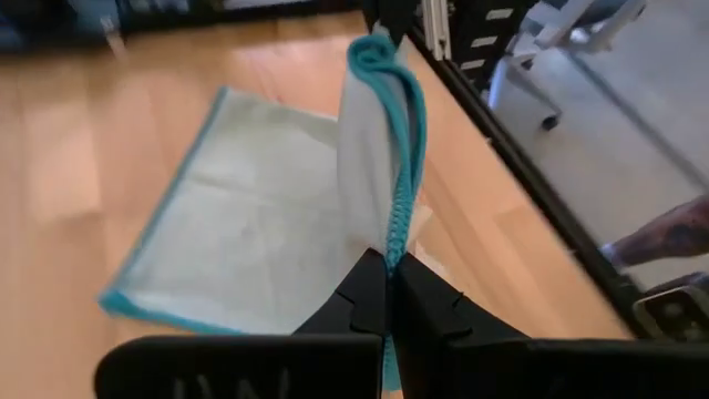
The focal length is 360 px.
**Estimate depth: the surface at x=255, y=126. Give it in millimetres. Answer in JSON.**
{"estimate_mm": 314}

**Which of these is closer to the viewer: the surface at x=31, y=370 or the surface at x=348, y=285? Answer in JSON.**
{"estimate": "surface at x=348, y=285"}

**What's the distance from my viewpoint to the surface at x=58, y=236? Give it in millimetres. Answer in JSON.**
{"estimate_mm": 239}

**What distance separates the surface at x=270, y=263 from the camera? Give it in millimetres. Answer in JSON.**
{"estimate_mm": 254}

